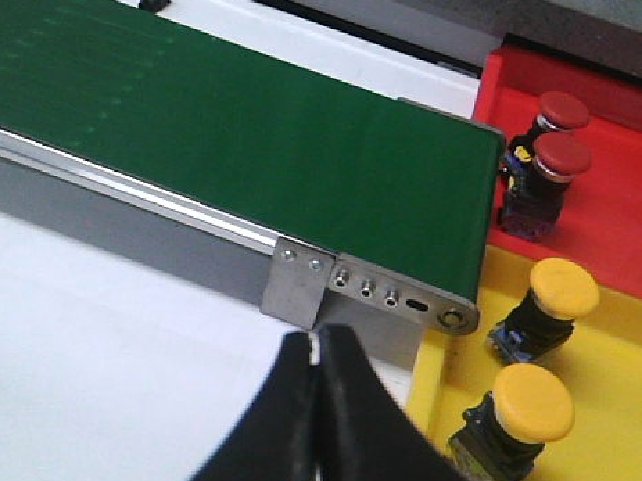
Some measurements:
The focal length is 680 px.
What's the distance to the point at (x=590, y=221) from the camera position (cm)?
51.9 centimeters

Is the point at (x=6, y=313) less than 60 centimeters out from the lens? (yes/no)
Yes

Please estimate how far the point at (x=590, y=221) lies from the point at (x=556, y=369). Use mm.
146 millimeters

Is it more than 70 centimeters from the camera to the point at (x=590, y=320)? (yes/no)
No

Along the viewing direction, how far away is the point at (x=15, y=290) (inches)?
15.3 inches

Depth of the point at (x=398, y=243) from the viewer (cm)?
37.4 centimeters

